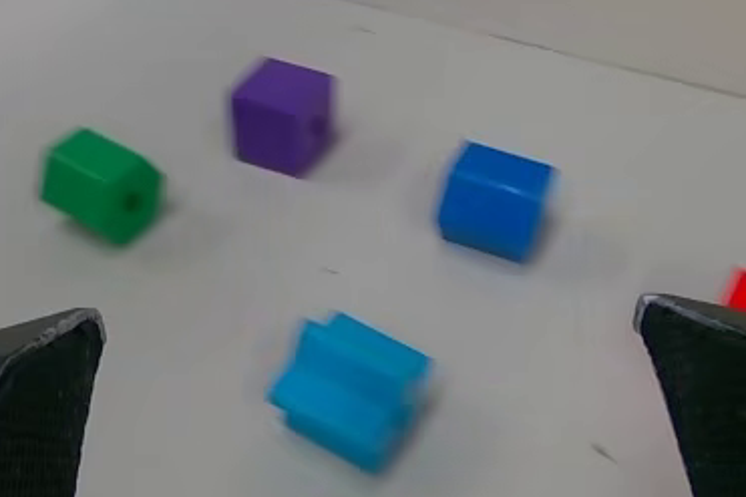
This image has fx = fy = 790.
> Before I do anything, I need to know how wide the bright blue plastic block near (350, 385) is.
1: 1.7 centimeters
2: 3.3 centimeters
2
> How far does the bright blue plastic block near (350, 385) lie from the point of view of this shot?
1: 19.3 centimeters
2: 10.4 centimeters
3: 36.0 centimeters
4: 67.1 centimeters
1
> Compared to 5.3 centimeters, is the green block near (101, 184) wider?
1: No
2: Yes
1
